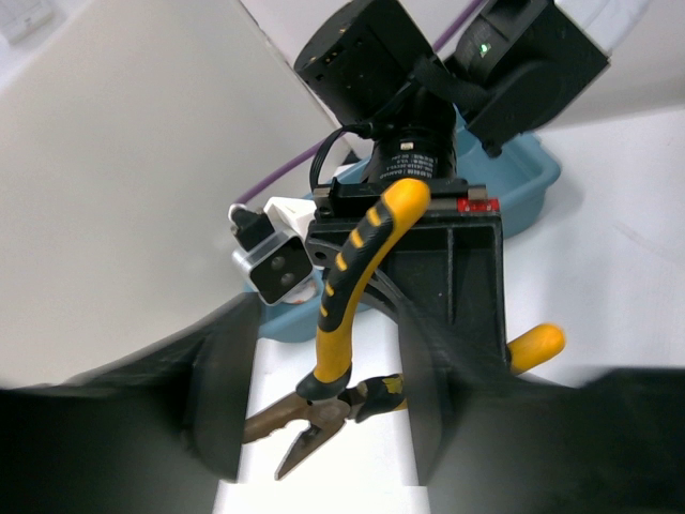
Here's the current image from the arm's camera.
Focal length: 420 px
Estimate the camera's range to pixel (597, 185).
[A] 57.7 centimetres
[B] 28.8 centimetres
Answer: A
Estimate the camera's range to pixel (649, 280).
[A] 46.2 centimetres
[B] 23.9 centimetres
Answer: A
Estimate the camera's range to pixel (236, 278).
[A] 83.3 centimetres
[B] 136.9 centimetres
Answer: A
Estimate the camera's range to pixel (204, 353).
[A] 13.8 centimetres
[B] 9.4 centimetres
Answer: B
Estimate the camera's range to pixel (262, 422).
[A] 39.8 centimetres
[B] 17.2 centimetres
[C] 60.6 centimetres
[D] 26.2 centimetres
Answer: B
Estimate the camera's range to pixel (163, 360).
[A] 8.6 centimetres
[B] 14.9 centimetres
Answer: A
